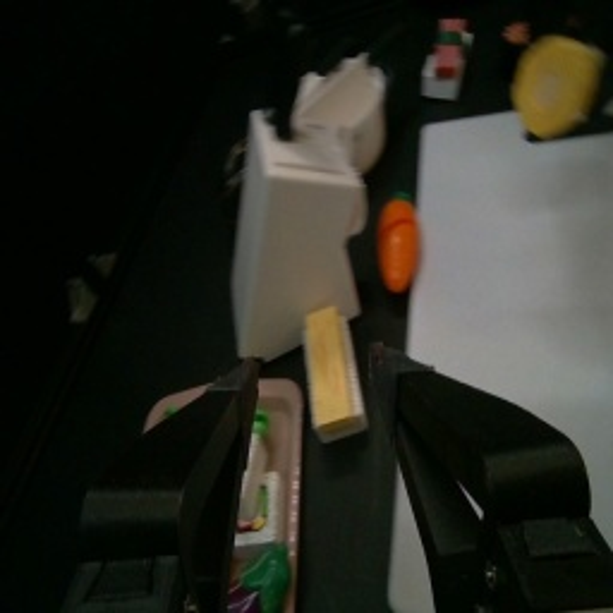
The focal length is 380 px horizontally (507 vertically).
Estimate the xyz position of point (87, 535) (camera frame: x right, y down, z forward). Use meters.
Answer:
(-0.041, 0.031, 0.069)

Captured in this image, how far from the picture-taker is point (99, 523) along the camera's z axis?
69 millimetres

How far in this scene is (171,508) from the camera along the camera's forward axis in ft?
0.229

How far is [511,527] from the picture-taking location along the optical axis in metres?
0.071

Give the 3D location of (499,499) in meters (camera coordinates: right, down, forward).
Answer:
(0.036, 0.027, 0.071)

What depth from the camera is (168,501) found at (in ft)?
0.230

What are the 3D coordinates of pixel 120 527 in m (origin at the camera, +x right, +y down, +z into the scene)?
(-0.035, 0.030, 0.069)

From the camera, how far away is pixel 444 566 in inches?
3.91

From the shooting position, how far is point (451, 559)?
0.327 ft

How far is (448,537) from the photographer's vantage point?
0.102m

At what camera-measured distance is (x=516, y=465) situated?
2.84 inches

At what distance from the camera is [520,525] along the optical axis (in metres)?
0.071
